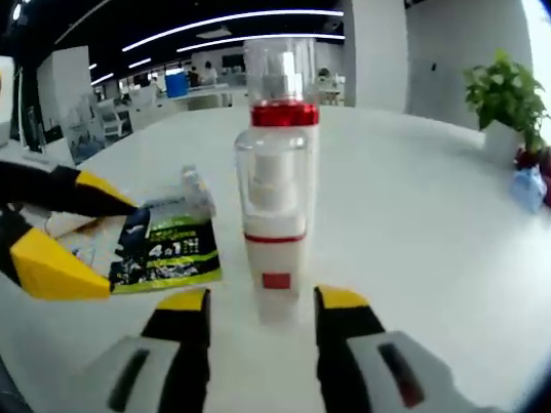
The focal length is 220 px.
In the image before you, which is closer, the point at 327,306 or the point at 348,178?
the point at 327,306

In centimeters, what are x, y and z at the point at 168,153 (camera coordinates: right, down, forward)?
(-24.2, -12.0, 43.5)

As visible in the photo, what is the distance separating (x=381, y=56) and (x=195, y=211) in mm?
2669

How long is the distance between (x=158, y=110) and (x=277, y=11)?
133.26 inches

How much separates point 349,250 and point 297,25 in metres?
6.12

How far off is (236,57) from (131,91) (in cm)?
315.2

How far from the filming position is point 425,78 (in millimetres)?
1991

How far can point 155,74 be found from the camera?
4028mm

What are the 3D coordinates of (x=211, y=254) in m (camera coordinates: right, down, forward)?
(-0.057, 0.045, 0.187)

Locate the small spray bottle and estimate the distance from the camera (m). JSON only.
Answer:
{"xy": [272, 226], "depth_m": 0.087}

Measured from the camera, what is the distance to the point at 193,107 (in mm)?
2653

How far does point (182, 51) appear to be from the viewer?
4.08 metres

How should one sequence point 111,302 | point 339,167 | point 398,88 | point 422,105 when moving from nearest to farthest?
point 111,302 → point 339,167 → point 398,88 → point 422,105

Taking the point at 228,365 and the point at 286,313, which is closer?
the point at 228,365

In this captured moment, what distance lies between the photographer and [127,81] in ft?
12.46

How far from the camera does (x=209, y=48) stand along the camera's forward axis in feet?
14.48

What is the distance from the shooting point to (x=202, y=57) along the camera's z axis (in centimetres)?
430.6

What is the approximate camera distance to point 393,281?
0.15 meters
